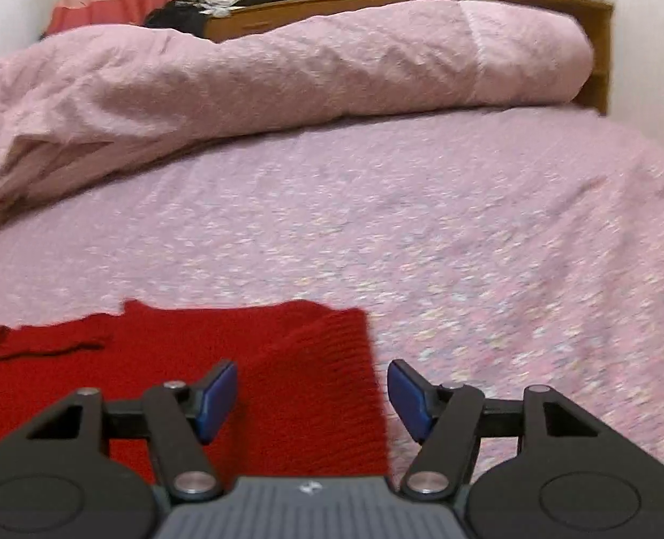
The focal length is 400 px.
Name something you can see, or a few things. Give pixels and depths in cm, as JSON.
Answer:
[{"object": "garment", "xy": [322, 380], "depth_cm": 16.8}]

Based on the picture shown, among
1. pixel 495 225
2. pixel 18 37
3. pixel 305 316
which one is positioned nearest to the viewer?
pixel 305 316

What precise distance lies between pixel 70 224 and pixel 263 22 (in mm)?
1901

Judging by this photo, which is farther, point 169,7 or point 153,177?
point 169,7

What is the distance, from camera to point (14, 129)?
0.502m

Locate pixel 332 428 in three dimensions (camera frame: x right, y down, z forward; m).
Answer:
(0.001, 0.063, 0.150)

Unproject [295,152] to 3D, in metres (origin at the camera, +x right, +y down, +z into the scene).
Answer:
(-0.045, -0.148, 0.488)

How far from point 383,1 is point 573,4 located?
1.046 metres

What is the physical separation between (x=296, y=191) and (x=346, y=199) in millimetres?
59

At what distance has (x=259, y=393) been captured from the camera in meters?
0.168

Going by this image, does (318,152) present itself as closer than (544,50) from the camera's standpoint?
Yes

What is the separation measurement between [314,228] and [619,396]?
257 mm

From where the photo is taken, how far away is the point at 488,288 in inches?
9.28

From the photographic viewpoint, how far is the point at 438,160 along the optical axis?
41.6cm

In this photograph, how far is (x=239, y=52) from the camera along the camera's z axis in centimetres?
49.8

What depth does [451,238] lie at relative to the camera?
0.287 m

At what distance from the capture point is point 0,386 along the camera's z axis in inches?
7.82

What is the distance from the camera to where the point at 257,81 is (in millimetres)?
501
